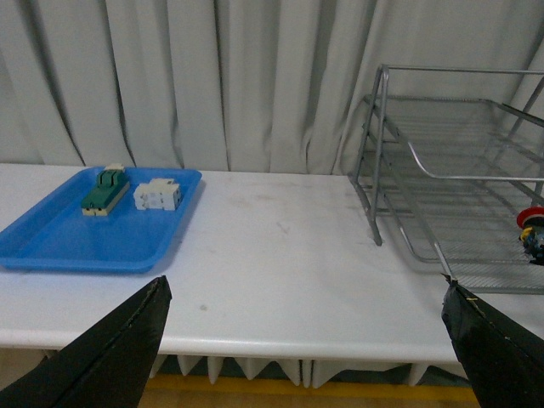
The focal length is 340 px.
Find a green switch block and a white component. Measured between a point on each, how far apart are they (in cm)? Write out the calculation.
Green switch block: at (105, 189), depth ≈ 64.4 cm
White component: at (156, 194), depth ≈ 62.6 cm
Gap in the image plane ≈ 10.5 cm
Depth gap = 64.4 − 62.6 = 1.8 cm
Distance = √(gap in the image plane² + depth gap²) = √(10.5² + 1.8²) = 10.7 cm
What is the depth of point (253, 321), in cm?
41.9
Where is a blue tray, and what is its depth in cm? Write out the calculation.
Pixel: (52, 247)
Opposite edges: (19, 217), (180, 222)
Apparent span = √((180 − 19)² + (222 − 217)²) = 161 px
Physical span ≈ 26.5 cm
Distance from the camera = focal length × physical span ÷ apparent span = 340 × 26.5 ÷ 161 = 56.0 cm
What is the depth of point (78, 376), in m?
0.062
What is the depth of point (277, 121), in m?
0.712
